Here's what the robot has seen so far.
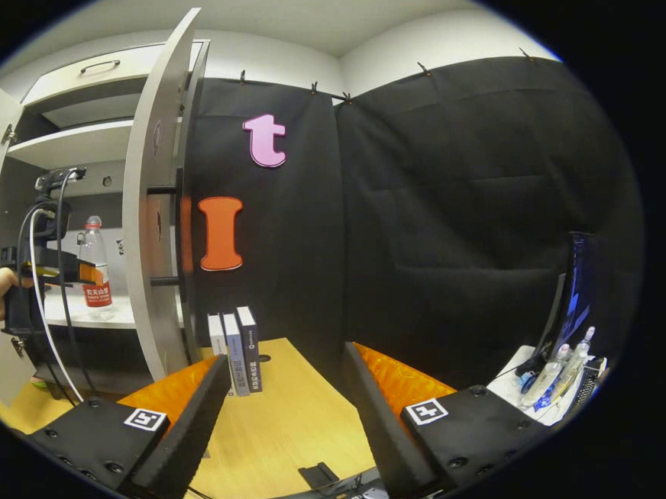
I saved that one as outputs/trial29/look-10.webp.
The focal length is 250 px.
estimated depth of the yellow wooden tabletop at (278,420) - 49.2 centimeters.
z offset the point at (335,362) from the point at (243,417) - 70.8 centimeters.
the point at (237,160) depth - 85.2 centimeters.
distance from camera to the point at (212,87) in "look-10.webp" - 77.1 centimeters.
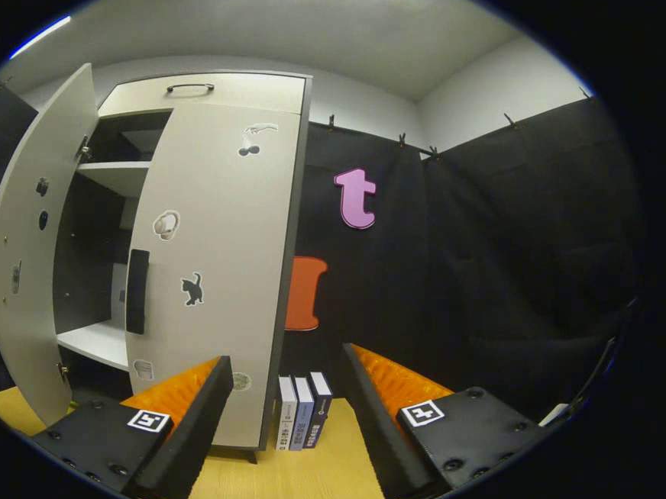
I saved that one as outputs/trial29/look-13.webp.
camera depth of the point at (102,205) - 42.0 centimeters.
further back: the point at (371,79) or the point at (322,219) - The point at (371,79).
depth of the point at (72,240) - 30.4 centimeters.
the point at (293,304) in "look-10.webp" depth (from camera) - 102.8 centimeters.
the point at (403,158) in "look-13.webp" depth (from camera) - 116.7 centimeters.
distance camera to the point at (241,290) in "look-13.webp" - 35.0 centimeters.
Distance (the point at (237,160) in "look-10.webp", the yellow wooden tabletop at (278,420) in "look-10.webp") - 102.3 centimeters.
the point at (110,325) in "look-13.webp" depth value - 44.8 centimeters.
